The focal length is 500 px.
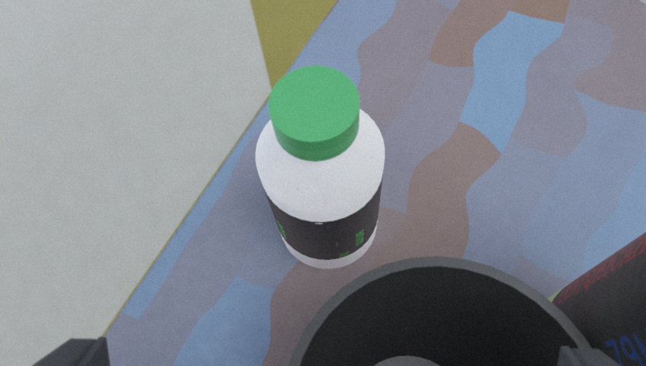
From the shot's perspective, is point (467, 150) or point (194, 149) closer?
point (467, 150)

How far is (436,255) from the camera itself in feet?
0.817

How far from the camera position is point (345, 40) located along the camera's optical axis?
0.312m

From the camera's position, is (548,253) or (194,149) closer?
(548,253)

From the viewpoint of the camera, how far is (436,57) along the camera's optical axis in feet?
0.992

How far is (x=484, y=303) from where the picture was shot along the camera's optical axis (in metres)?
0.158

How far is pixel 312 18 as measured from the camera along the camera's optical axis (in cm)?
114.3

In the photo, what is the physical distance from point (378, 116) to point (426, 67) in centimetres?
4.5

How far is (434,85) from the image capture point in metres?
0.294

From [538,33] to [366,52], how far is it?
0.105 meters

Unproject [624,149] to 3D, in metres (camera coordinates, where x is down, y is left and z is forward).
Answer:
(-0.018, -0.161, 0.269)

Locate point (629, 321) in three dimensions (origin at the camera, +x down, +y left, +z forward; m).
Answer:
(0.033, -0.073, 0.120)

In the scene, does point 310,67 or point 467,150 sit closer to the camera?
point 310,67

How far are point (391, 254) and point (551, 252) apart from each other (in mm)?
78

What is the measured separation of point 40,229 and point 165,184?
0.239 m

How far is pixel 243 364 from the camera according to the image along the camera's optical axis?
0.759 ft

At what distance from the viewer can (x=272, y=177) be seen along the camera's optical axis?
184 millimetres
